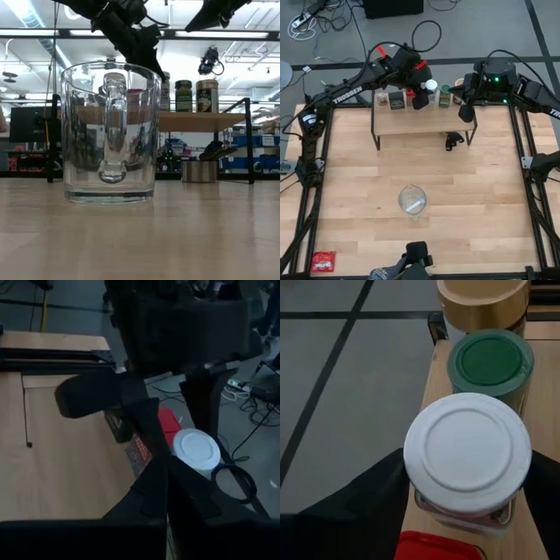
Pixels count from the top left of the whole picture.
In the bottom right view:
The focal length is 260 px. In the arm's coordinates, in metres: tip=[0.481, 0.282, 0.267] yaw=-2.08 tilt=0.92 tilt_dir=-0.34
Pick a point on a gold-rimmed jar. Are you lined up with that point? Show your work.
Gold-rimmed jar: at (483, 298)
Spot straight below the gripper: (466, 462)
Error right in the picture ≈ 0.016 m
Error up in the picture ≈ 0.103 m
Picture right, in the arm's axes = (cos(yaw), sin(yaw)) = (cos(-2.08), sin(-2.08)) = (-0.487, -0.873)
Picture up, in the arm's axes = (-sin(yaw), cos(yaw)) = (0.873, -0.487)
Move = error right × picture right + error up × picture up = 0.016 × (-0.487, -0.873) + 0.103 × (0.873, -0.487) = (0.082, -0.064) m
Goal = tip + move = (0.481, 0.282) + (0.082, -0.064) = (0.563, 0.218) m
Length of the move = √(0.082² + (-0.064)²) = 0.104 m
Lined up (within 0.02 m)? 0.104 ≥ 0.02, so no
